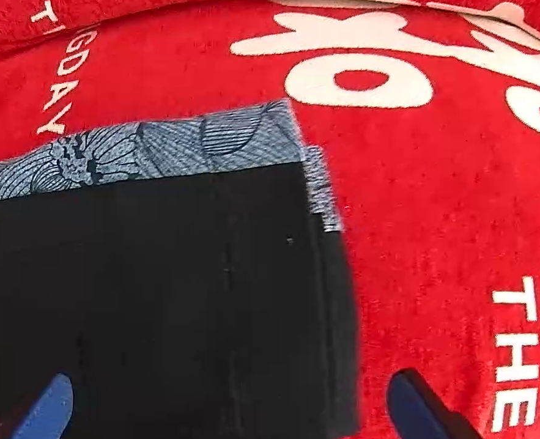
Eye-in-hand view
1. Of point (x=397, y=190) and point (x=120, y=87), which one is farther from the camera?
point (x=120, y=87)
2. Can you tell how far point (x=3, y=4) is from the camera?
25.6 centimetres
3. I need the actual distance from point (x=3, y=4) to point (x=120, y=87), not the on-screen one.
17.4 centimetres
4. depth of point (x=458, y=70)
27.6 centimetres
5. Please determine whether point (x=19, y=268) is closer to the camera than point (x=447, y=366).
yes
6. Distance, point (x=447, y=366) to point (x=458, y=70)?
23.5 centimetres
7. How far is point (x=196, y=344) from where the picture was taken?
15.0 centimetres
